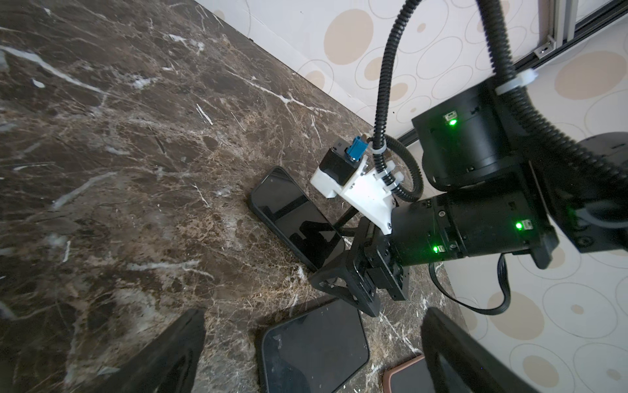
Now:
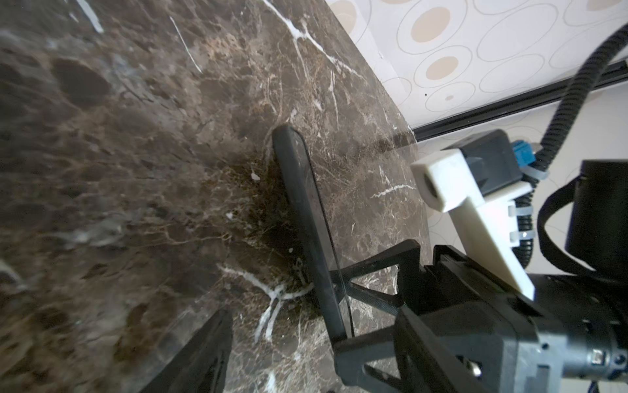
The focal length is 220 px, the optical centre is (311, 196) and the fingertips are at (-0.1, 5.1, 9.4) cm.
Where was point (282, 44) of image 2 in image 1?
[279, 109]
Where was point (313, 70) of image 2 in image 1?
[299, 117]
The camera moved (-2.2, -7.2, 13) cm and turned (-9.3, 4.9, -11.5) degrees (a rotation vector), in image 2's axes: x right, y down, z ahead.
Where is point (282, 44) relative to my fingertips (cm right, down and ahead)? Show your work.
In image 1: (279, 109)
Lens distortion: small, but non-square pixels can throw off triangulation
Depth ≈ 19.2 cm
Right of the camera ≈ -2.5 cm
Down from the camera ≈ -12.4 cm
From the fingertips = (right, down, depth) - fingertips = (-2.5, -12.4, 19.2) - (-0.1, 5.1, 9.4) = (-2.4, -17.5, 9.8) cm
Between the fingers? no
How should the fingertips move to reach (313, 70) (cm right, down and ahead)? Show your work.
In image 1: (299, 117)
Lens distortion: small, but non-square pixels can throw off triangulation
Depth ≈ 22.7 cm
Right of the camera ≈ 0.2 cm
Down from the camera ≈ -12.1 cm
From the fingertips = (right, down, depth) - fingertips = (0.2, -12.1, 22.7) - (-0.1, 5.1, 9.4) = (0.3, -17.2, 13.3) cm
Between the fingers? no
